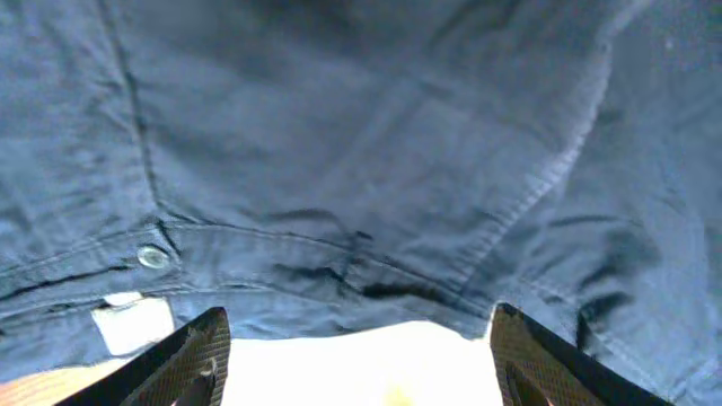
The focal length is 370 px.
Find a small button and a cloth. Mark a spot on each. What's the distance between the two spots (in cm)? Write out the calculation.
Small button: at (153, 258), depth ~ 21.0 cm
Cloth: at (332, 167), depth ~ 20.8 cm
Offset in the image plane ~ 11.6 cm
Depth offset = 21.0 - 20.8 = 0.2 cm
Total distance = sqrt(offset in the image plane**2 + depth offset**2) = sqrt(11.6**2 + 0.2**2) = 11.6 cm
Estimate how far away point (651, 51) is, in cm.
20.4
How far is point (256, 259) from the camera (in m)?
0.22
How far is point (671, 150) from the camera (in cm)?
23.0
